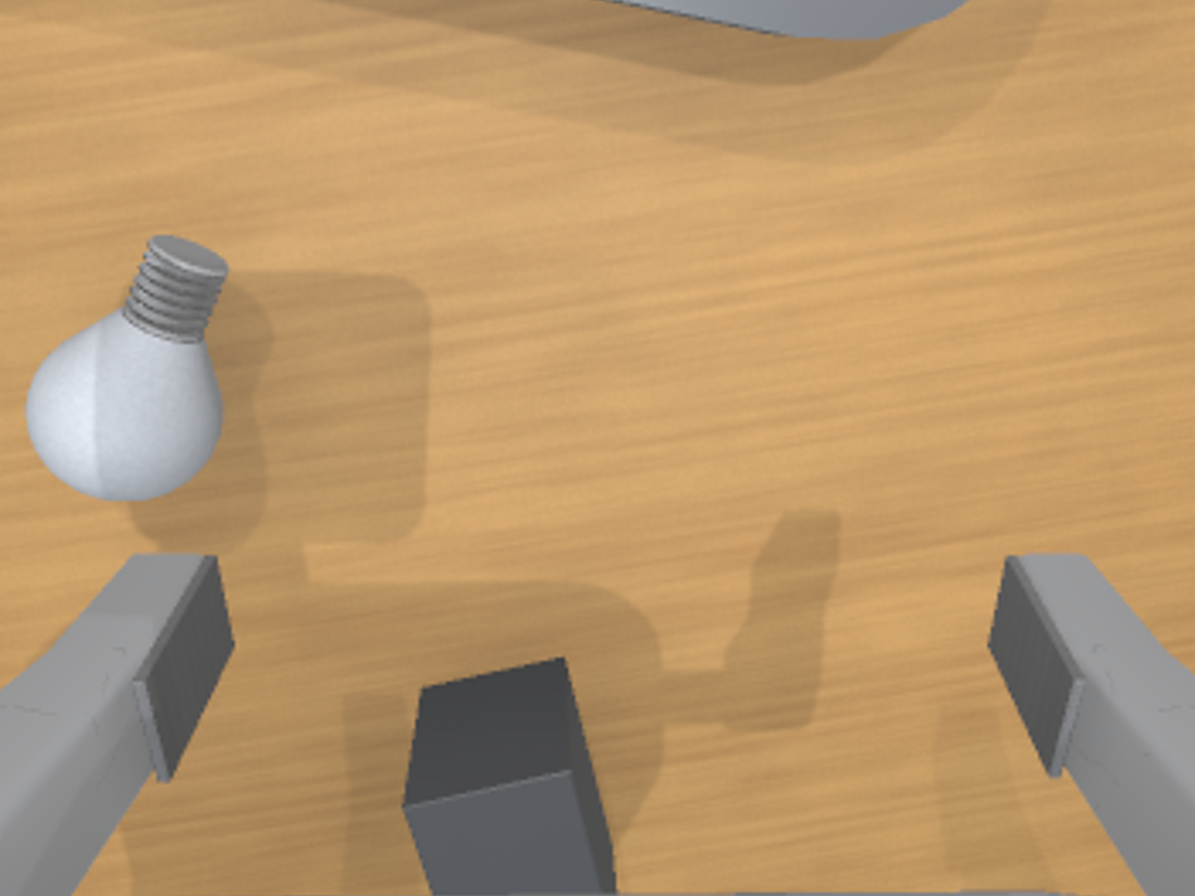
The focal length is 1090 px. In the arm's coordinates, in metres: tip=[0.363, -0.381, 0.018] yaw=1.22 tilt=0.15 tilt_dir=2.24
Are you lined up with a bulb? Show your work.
Bulb: at (137, 383)
Going straight down, the gripper lands at: (589, 423)
Offset right in the picture: about -0.066 m
Offset up in the picture: about 0.017 m
Picture right, in the arm's axes = (cos(yaw), sin(yaw)) = (cos(1.22), sin(1.22)) = (0.344, 0.939)
Picture up, in the arm's axes = (-sin(yaw), cos(yaw)) = (-0.939, 0.344)
Move = offset right * picture right + offset up * picture up = -0.066 * (0.344, 0.939) + 0.017 * (-0.939, 0.344) = (-0.039, -0.056) m
Goal = tip + move = (0.363, -0.381) + (-0.039, -0.056) = (0.324, -0.437) m
Length of the move = sqrt((-0.039)^2 + (-0.056)^2) = 0.068 m
Lined up (within 0.02 m)? 0.068 >= 0.02, so no
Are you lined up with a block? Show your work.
Block: at (505, 788)
Going straight down, the gripper lands at: (589, 423)
Offset right in the picture: about -0.016 m
Offset up in the picture: about -0.049 m
Picture right, in the arm's axes = (cos(yaw), sin(yaw)) = (cos(1.22), sin(1.22)) = (0.344, 0.939)
Picture up, in the arm's axes = (-sin(yaw), cos(yaw)) = (-0.939, 0.344)
Move = offset right * picture right + offset up * picture up = -0.016 * (0.344, 0.939) + (-0.049) * (-0.939, 0.344) = (0.041, -0.032) m
Goal = tip + move = (0.363, -0.381) + (0.041, -0.032) = (0.404, -0.413) m
Length of the move = sqrt(0.041^2 + (-0.032)^2) = 0.052 m
Lined up (within 0.02 m)? 0.052 >= 0.02, so no
